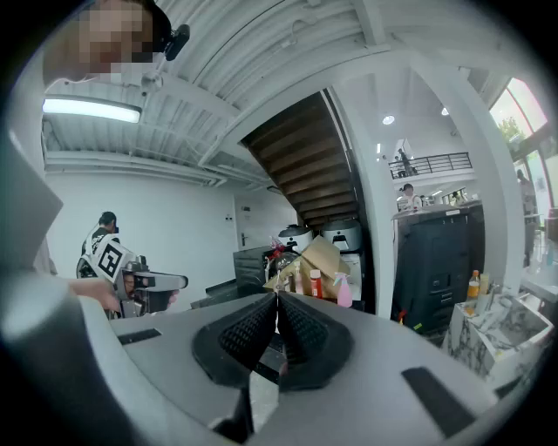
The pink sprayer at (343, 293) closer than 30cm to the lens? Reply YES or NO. NO.
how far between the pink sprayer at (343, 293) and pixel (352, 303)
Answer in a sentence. I'd say 10.2cm.
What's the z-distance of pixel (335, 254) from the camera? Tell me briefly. About 103.9cm from the camera.
